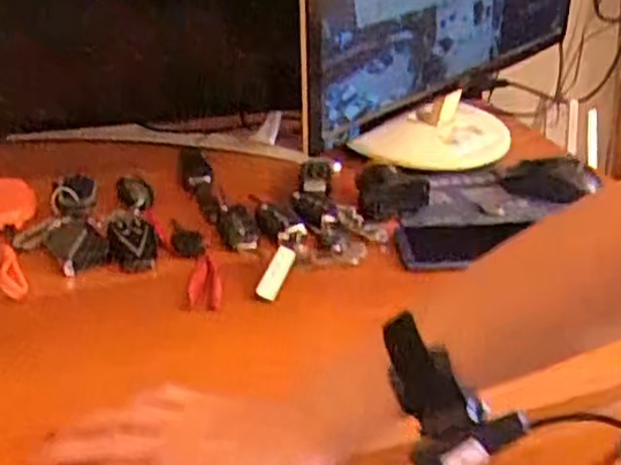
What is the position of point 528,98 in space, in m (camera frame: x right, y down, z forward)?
(0.311, -0.192, 1.137)

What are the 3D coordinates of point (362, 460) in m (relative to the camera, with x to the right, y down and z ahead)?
(0.034, 0.151, 0.531)

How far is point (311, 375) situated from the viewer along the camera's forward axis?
64.7cm

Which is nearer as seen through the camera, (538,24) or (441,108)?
(441,108)

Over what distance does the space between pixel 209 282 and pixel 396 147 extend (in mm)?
287

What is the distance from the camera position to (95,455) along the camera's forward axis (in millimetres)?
489

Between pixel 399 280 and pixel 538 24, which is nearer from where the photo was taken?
pixel 399 280

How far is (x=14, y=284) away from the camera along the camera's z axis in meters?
0.660

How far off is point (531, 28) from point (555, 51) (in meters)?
0.051

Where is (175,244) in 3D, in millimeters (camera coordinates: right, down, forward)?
(-122, 11, 738)

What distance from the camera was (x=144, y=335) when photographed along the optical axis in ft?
2.128

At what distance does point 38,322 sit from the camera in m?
0.641

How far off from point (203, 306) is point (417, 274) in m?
0.188

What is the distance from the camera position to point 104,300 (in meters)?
0.665

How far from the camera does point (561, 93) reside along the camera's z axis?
110.0 cm

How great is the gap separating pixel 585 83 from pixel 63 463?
0.898 meters

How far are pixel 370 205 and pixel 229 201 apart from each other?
0.137 meters

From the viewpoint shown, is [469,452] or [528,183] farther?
[528,183]

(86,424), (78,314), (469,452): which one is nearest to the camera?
(469,452)

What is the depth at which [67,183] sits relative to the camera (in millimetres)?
820

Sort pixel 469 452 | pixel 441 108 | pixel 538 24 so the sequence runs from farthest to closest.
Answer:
pixel 538 24 > pixel 441 108 > pixel 469 452

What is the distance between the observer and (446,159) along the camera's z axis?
0.896m

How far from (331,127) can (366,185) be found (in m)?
0.074
